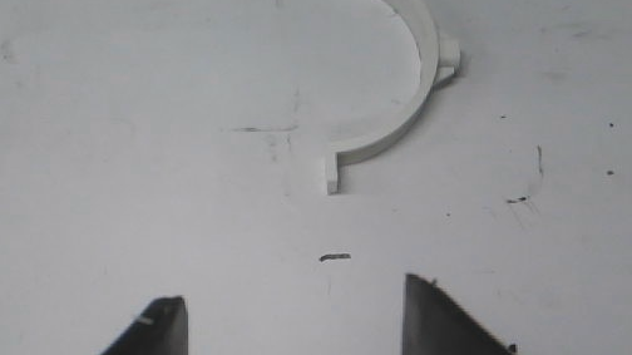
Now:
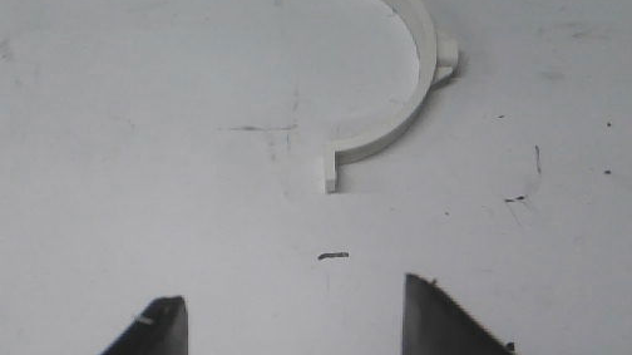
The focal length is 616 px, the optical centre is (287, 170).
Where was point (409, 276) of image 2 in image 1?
[409, 276]
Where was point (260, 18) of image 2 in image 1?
[260, 18]
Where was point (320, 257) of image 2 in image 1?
[321, 259]
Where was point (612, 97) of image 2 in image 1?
[614, 97]
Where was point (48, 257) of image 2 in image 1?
[48, 259]
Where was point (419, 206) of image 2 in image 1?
[420, 207]
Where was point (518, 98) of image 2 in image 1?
[520, 98]
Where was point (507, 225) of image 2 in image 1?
[509, 226]
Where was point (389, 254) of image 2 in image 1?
[390, 255]
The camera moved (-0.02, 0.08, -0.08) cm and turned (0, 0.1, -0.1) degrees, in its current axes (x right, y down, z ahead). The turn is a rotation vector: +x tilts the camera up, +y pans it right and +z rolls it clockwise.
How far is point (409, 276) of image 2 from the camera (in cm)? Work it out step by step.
Match in image 1: (409, 276)
Lens distortion: small
With the camera's turn undone = (409, 276) rotated by (0, -0.1, 0.1) degrees = (408, 276)
Parallax in x = 408 - 409 = -1 px, too small to triangulate
Depth by eye ≈ 30.5 cm
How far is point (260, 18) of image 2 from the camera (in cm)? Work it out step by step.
Match in image 1: (260, 18)
Lens distortion: small
With the camera's turn undone = (260, 18) rotated by (0, -0.1, 0.1) degrees = (259, 18)
Parallax in x = 259 - 260 = -1 px, too small to triangulate
Depth by eye ≈ 36.0 cm
